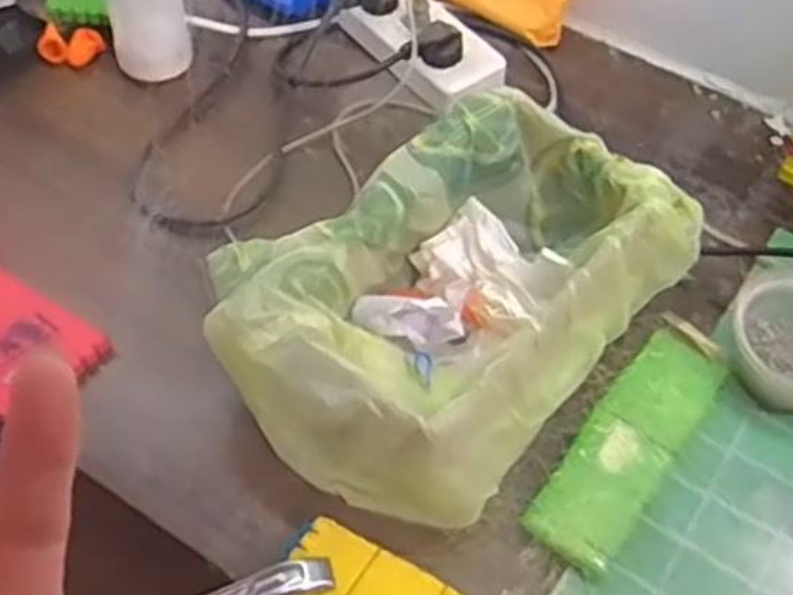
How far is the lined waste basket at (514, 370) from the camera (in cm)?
61.5
